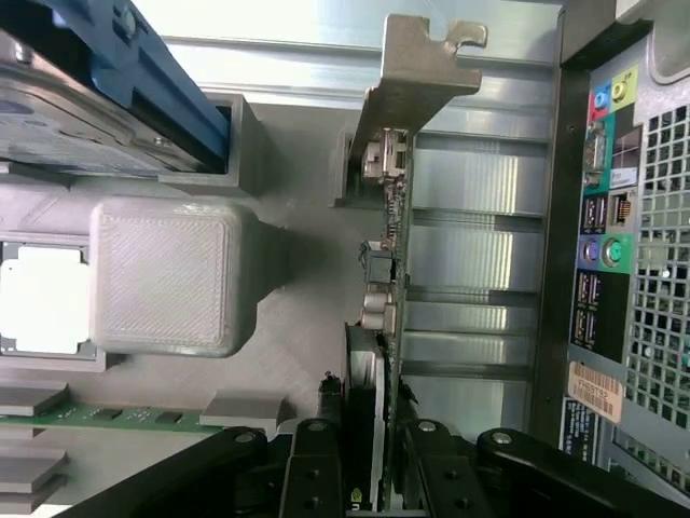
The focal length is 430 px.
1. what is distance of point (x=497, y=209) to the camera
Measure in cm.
~22.1 cm
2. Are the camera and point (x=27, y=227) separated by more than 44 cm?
No
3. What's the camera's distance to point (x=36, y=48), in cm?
~7.0 cm
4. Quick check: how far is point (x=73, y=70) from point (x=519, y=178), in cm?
~20.1 cm
